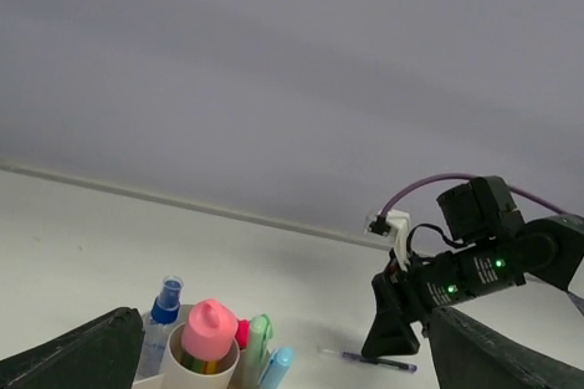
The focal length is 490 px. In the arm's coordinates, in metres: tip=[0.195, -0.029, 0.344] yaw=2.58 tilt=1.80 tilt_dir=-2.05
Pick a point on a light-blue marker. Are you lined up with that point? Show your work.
Light-blue marker: pixel (281, 361)
Going straight down, the gripper lands: below the image
Gap right in the image ~ 0.058 m
Gap up in the image ~ 0.164 m
Image right, in the arm's axes = (cos(yaw), sin(yaw)) = (cos(2.58), sin(2.58)) = (-0.846, 0.533)
Image up, in the arm's axes = (-sin(yaw), cos(yaw)) = (-0.533, -0.846)
Move = gap right * image right + gap up * image up = 0.058 * (-0.846, 0.533) + 0.164 * (-0.533, -0.846) = (-0.136, -0.108) m
New position = tip + move = (0.195, -0.029) + (-0.136, -0.108) = (0.059, -0.137) m
Length of the move = sqrt((-0.136)**2 + (-0.108)**2) = 0.174 m
Lined up (within 0.02 m)? 0.174 >= 0.02, so no
